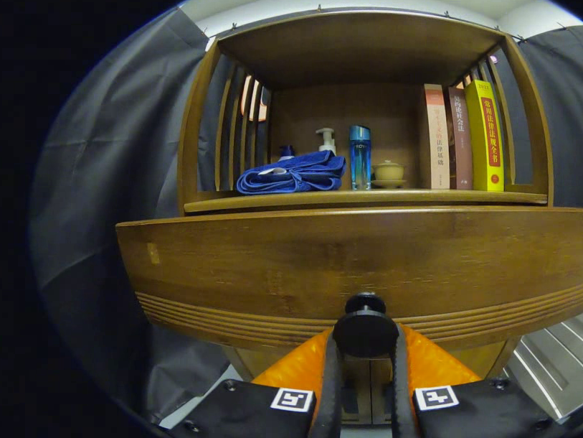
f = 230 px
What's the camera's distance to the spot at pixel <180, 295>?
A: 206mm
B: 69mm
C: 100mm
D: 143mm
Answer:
A
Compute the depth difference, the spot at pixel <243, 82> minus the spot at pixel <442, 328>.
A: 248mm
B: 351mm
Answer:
B
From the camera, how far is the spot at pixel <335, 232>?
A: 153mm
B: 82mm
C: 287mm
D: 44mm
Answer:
A
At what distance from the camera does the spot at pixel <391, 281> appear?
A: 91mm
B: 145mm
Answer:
B
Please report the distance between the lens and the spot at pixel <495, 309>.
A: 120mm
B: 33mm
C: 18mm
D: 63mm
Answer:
A
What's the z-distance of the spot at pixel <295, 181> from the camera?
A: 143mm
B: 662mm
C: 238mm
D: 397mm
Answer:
D
